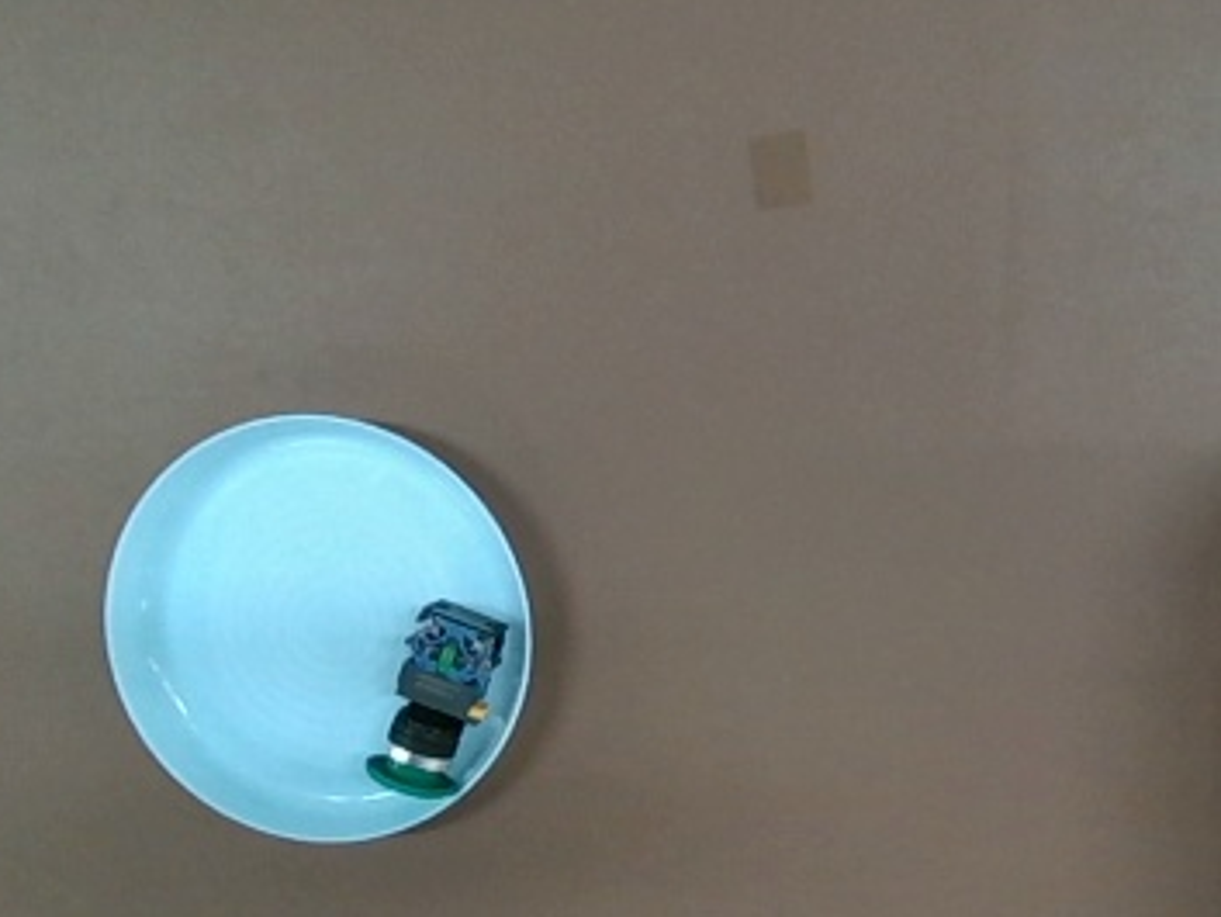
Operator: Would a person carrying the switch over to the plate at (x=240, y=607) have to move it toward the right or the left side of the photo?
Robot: Left.
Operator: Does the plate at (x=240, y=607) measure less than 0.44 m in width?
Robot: Yes.
